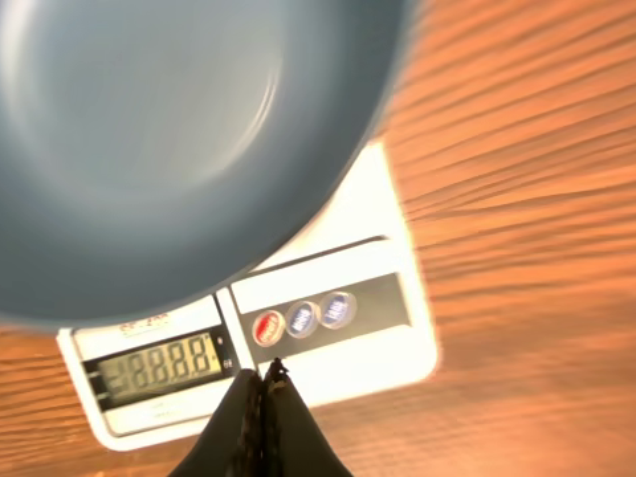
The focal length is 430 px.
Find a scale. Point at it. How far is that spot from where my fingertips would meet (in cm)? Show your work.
Where the fingertips would meet: pixel (263, 391), depth ≈ 9.5 cm
Scale: pixel (323, 310), depth ≈ 17.2 cm
Forward = object depth − fingertip depth = 17.2 − 9.5 = 7.7 cm
Right of the fingertips ≈ 2.3 cm
Down from the fingertips ≈ -0.5 cm
Straight-line distance = √(forward² + right² + down²) = √(7.7² + 2.3² + (-0.5)²) = 8.1 cm
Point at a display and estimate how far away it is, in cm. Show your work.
Pixel: (155, 369)
Opposite edges: (154, 346), (165, 387)
Span in the image = √((165 − 154)² + (387 − 346)²) = 42 px
Actual span ≈ 1.9 cm
Depth = focal length × actual span ÷ span in the image = 430 × 1.9 ÷ 42 = 19.5 cm
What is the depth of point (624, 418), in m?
0.177
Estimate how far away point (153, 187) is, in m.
0.159
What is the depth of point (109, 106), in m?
0.160
